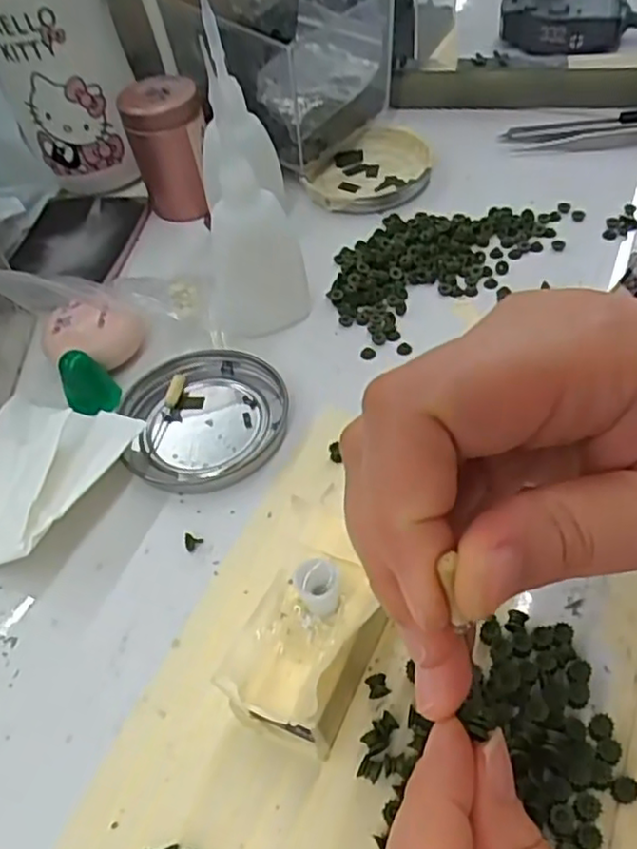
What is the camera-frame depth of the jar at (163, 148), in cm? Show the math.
Edges: (151, 77), (193, 221)
Real size parallel to the image plane ≈ 8.7 cm
Apparent size = √((193 - 151)² + (221 - 77)²) = 150 px
Focal length ≈ 670 px
Distance from the camera = focal length × real size / apparent size = 670 × 8.7 / 150 = 38.9 cm
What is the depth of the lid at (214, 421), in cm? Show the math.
Edges: (118, 412), (288, 412)
Real size parallel to the image plane ≈ 7.9 cm
Apparent size = 288 - 118 = 170 px
Distance from the camera = focal length × real size / apparent size = 670 × 7.9 / 170 = 31.1 cm
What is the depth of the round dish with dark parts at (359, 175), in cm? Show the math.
Edges: (302, 178), (430, 177)
Real size parallel to the image plane ≈ 8.0 cm
Apparent size = √((430 - 302)² + (178 - 177)²) = 128 px
Distance from the camera = focal length × real size / apparent size = 670 × 8.0 / 128 = 41.9 cm
